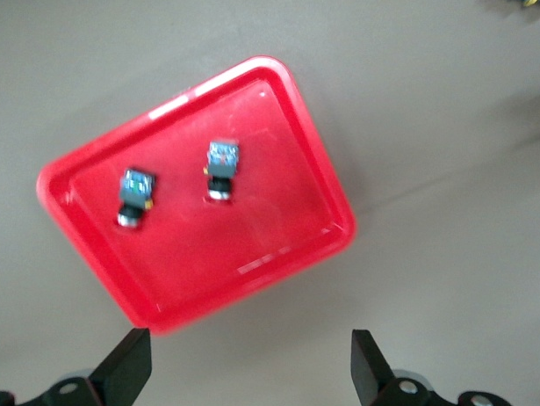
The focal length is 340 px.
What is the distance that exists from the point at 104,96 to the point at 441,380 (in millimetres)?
658

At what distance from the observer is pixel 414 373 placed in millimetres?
548

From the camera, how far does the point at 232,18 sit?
1.286 feet

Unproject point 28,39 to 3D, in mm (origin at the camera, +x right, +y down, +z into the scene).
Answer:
(-271, -183, 384)

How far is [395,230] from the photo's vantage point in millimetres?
478

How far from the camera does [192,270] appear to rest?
0.47 m

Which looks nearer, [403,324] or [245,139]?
[245,139]

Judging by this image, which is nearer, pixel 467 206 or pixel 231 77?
pixel 231 77

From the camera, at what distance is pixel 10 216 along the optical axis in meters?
0.44

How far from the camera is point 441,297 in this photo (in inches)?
20.13

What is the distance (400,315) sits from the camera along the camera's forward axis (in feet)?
1.69

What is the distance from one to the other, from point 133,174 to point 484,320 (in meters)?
0.56

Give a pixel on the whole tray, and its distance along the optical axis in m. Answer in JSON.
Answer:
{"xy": [306, 249], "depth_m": 0.458}

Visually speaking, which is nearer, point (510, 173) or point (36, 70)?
point (36, 70)

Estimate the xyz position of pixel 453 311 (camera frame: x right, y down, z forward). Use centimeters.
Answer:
(28.6, 16.9, 52.0)

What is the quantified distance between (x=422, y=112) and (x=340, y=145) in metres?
0.11

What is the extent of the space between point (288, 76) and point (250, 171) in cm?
12.5

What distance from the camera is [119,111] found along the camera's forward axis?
41.1 cm
